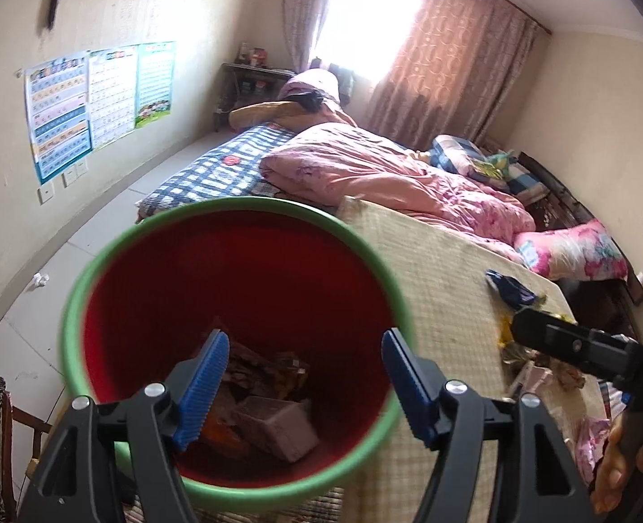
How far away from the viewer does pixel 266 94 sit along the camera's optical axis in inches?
90.83

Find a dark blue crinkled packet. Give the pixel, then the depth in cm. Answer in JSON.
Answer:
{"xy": [513, 290], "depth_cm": 32.7}

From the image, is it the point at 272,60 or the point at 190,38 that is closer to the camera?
the point at 190,38

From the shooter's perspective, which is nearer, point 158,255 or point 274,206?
point 158,255

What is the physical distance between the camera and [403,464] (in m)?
0.155

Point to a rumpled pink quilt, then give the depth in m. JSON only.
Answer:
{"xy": [398, 178], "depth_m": 0.978}

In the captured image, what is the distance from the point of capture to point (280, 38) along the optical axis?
6.655 ft

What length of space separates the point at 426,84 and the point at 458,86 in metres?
0.329

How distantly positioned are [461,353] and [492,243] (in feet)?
3.014

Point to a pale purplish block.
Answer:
[276,425]

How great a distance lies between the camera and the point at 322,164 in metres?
0.937

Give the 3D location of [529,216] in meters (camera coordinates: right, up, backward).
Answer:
(1.205, 0.260, -1.249)

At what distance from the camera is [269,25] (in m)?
1.934

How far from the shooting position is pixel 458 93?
6.760 feet

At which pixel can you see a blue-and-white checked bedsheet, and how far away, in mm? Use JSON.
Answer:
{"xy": [218, 169], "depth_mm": 964}

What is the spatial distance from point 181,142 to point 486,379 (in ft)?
7.838

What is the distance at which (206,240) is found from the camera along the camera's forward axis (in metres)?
0.235

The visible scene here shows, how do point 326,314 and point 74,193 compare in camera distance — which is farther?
point 74,193

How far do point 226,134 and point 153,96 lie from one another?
3.416ft

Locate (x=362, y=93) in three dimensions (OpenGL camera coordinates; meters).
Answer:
(0.424, 1.635, -2.335)

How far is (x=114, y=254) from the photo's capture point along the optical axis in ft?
0.512
